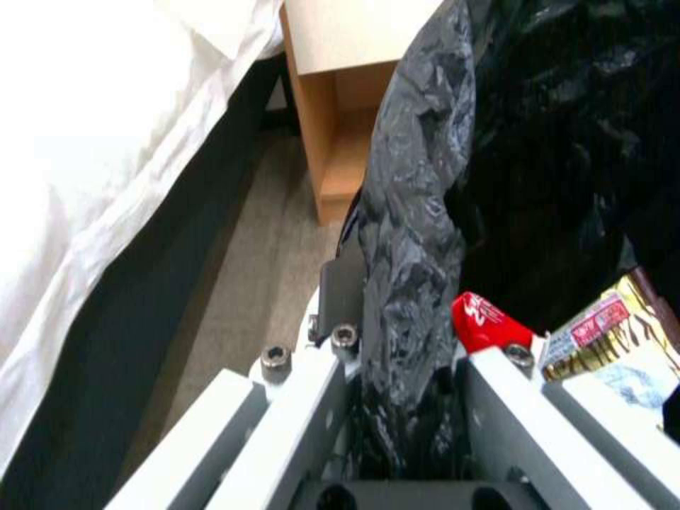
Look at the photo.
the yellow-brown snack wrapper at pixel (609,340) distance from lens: 8.5 inches
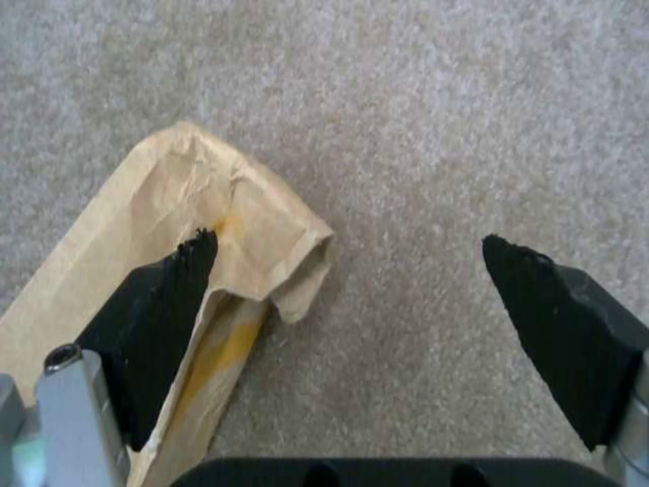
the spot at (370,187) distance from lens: 8.0 inches
